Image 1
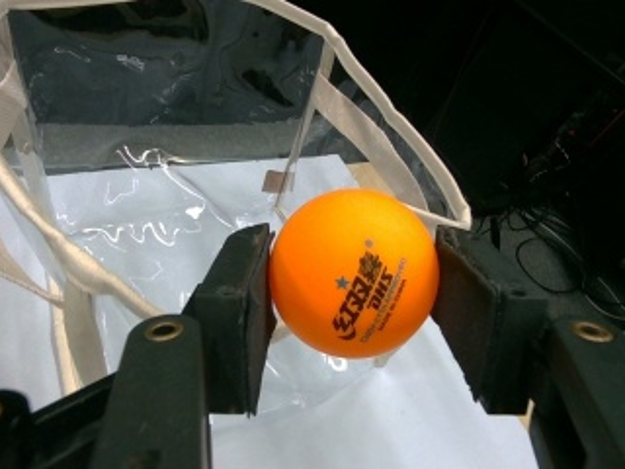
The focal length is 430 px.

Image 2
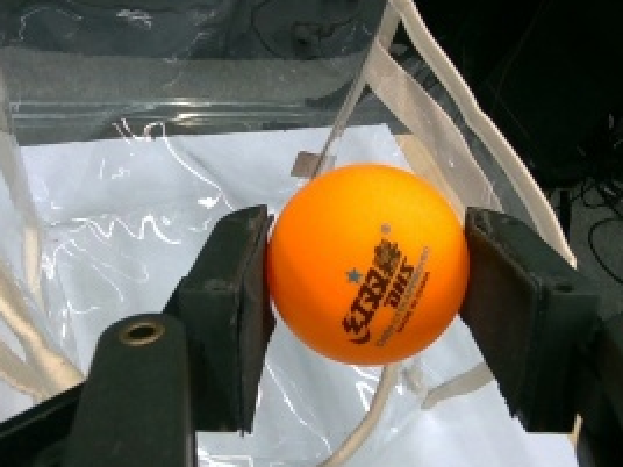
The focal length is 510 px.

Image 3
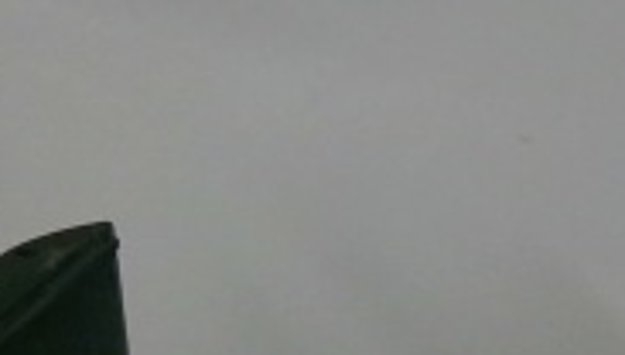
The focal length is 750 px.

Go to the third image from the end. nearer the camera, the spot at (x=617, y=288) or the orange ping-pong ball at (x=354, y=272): the orange ping-pong ball at (x=354, y=272)
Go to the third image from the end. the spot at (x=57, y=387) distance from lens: 30 cm
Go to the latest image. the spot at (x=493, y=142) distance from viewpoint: 24 cm
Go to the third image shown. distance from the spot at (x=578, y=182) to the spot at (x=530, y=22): 8 cm
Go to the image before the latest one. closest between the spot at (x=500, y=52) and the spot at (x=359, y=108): the spot at (x=359, y=108)
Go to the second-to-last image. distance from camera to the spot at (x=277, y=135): 48 cm
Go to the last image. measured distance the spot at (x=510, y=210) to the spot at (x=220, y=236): 9 cm
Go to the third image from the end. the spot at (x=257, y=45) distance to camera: 35 cm
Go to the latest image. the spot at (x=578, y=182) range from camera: 22 cm
